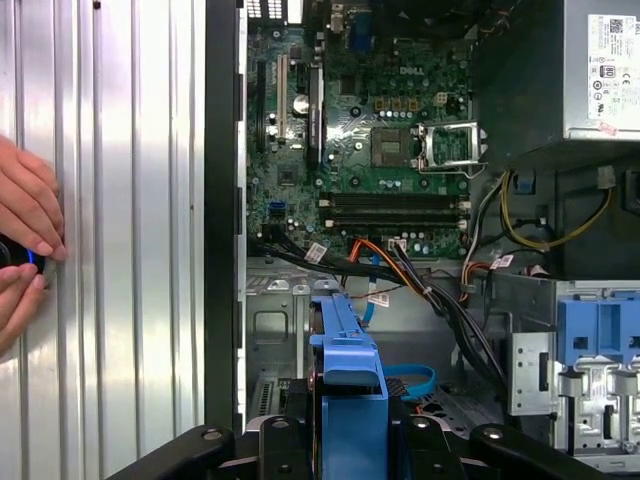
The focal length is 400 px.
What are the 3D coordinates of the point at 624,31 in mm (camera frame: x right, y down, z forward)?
(229, -159, 294)

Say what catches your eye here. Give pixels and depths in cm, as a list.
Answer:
- blue rail (347,364): 12.6 cm

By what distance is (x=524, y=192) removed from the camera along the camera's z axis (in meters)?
0.45

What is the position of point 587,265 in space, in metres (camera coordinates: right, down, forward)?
(0.270, 0.021, 0.393)

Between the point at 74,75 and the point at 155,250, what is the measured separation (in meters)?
0.21

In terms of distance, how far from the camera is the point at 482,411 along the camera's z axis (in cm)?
38.7

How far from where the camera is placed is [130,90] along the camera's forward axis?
16.73 inches

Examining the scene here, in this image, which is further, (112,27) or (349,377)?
(112,27)

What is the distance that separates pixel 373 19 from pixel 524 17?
130mm

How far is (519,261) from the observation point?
402mm

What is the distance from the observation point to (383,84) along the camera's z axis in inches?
16.68

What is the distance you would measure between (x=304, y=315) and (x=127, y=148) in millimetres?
263

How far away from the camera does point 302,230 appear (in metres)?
0.42

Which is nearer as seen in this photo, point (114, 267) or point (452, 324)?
point (452, 324)

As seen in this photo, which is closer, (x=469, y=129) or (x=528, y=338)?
(x=528, y=338)

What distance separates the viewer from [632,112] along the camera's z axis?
11.57 inches

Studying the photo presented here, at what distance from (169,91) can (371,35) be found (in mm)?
221

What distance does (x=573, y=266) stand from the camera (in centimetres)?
41.2
